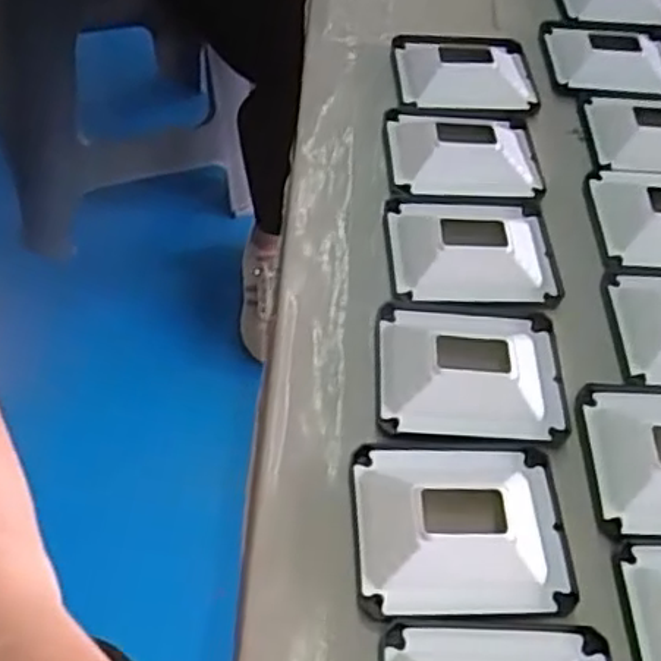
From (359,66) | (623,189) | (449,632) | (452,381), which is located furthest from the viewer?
(359,66)

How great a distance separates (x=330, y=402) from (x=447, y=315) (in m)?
0.069

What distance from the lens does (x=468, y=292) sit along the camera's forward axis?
0.390 metres

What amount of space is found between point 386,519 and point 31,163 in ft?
4.166

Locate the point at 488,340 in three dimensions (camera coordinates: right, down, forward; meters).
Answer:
(0.069, 0.004, 0.368)

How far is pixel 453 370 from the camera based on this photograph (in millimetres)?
354

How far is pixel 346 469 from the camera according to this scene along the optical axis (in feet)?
1.103

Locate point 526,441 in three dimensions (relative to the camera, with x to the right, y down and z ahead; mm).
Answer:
(80, 46, 347)

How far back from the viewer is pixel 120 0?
3.813 feet

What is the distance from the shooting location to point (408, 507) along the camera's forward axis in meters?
0.313

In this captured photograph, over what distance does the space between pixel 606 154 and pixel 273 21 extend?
0.693 m

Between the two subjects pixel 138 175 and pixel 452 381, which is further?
pixel 138 175

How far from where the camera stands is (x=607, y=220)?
431 millimetres

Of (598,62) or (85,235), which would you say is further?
(85,235)

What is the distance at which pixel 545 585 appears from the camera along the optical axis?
1.024ft

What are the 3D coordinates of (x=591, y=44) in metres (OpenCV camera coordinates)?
(0.164, -0.180, 0.528)

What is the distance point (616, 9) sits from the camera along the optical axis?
1.845ft

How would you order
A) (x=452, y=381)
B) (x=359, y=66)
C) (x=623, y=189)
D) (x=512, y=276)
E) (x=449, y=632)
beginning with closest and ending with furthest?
(x=449, y=632), (x=452, y=381), (x=512, y=276), (x=623, y=189), (x=359, y=66)

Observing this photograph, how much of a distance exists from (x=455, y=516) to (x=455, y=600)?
2.9 cm

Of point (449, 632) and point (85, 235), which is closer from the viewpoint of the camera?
point (449, 632)

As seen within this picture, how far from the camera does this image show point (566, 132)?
0.487m

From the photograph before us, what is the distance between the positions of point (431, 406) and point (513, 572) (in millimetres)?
74

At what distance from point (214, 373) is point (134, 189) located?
36.0cm
